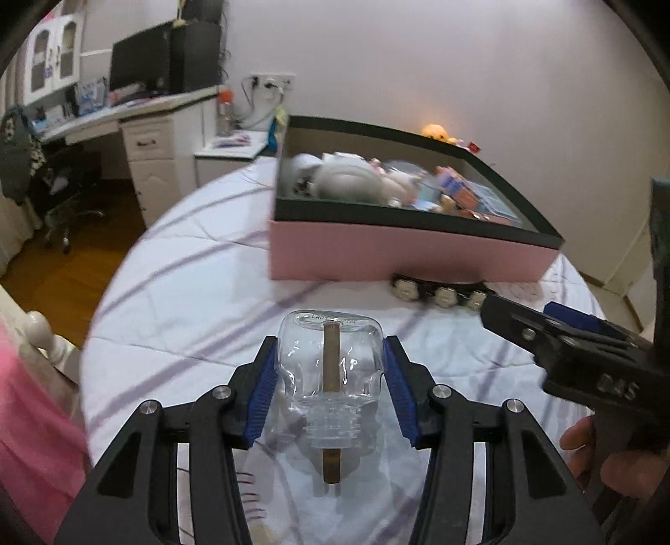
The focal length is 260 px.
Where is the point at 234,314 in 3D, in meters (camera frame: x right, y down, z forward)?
(-0.055, 0.022, 0.143)

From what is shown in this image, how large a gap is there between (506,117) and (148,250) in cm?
166.6

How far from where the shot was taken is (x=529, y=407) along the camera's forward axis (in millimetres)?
119

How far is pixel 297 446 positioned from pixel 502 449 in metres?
0.09

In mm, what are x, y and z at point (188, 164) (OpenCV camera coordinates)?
(-640, -508, 972)

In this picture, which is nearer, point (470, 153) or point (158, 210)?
point (470, 153)

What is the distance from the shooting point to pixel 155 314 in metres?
0.13

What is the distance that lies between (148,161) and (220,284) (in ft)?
3.68

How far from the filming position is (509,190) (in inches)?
10.18

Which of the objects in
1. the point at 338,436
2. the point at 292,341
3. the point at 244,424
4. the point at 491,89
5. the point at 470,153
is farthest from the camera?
the point at 491,89

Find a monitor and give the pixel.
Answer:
(146, 67)

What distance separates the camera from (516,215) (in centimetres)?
24.6

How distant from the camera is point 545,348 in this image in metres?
0.08

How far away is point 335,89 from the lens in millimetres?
1071

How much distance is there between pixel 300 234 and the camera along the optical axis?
147 millimetres

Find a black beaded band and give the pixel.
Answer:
(439, 294)

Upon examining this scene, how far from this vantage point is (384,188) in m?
0.16

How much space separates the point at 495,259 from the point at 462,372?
101 mm

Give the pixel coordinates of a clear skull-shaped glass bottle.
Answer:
[331,369]

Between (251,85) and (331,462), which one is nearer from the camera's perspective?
(331,462)
